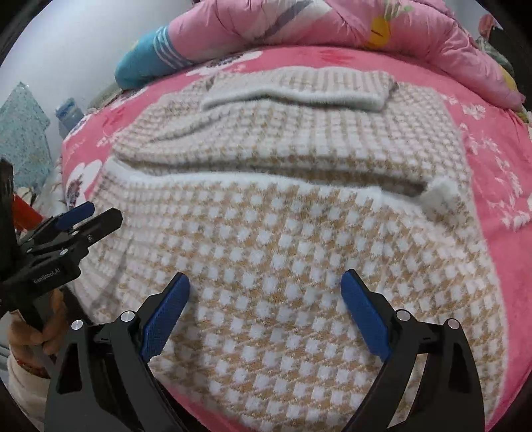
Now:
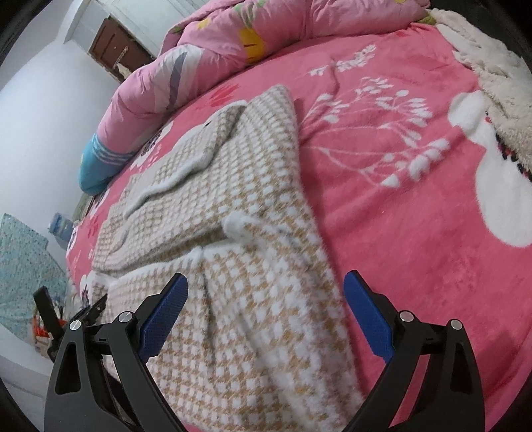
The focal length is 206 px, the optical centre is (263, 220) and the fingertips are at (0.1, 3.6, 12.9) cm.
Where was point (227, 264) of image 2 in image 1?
[418, 224]
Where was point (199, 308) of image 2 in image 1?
[373, 268]
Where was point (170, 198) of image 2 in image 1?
[311, 113]
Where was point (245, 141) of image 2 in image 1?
[421, 116]
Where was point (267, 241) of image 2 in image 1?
[467, 220]
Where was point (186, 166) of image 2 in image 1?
[353, 94]
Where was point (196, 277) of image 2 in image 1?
[377, 223]
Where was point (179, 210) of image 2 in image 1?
[343, 132]
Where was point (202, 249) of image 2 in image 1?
[383, 194]
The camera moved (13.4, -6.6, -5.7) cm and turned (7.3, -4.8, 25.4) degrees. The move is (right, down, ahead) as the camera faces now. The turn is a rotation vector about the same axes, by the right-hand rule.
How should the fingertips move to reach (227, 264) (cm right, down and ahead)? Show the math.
In image 1: (418, 224)
Lens distortion: too large to triangulate
Depth: about 15.7 cm
Right of the camera = (x - centre x) * depth / focal length = (227 - 263) * 15.7 / 206 = -2.7 cm
Down from the camera = (y - centre y) * depth / focal length = (264 - 220) * 15.7 / 206 = 3.4 cm
From the fingertips = (right, down, depth) - fingertips = (-2.7, 3.4, 15.7) - (0.1, 3.6, 12.9) = (-2.8, -0.2, 2.8) cm
Between the fingers? no
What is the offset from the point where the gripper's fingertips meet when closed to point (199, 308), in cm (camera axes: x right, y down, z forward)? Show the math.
In image 1: (373, 268)
Lens distortion: too large to triangulate
Depth: about 15.0 cm
Right of the camera: about -5.2 cm
Down from the camera: about 7.2 cm
From the fingertips = (right, down, depth) - fingertips = (-5.2, 7.2, 15.0) - (0.1, 3.6, 12.9) = (-5.3, 3.6, 2.1) cm
Between the fingers? no
